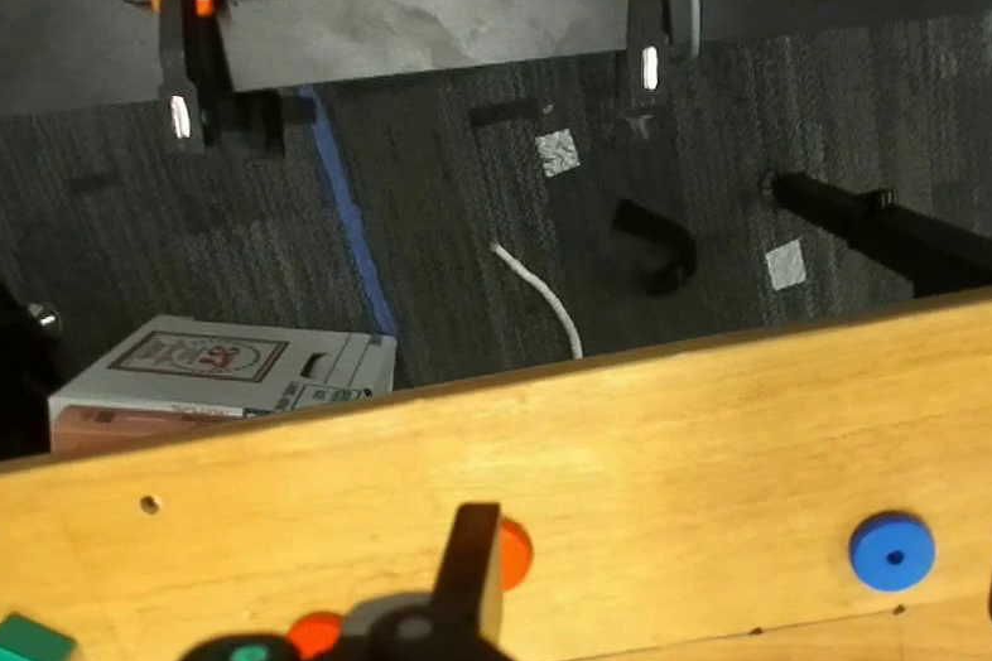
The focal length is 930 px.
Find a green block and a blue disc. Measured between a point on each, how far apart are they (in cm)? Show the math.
Green block: at (23, 655), depth ≈ 41.7 cm
Blue disc: at (892, 541), depth ≈ 41.5 cm
Gap across the image ≈ 39.4 cm
Depth gap = 41.7 − 41.5 = 0.2 cm
Straight-line distance = √(gap across the image² + depth gap²) = √(39.4² + 0.2²) = 39.4 cm
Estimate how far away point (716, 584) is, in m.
0.433
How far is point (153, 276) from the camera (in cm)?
125.2
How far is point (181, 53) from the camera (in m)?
0.436
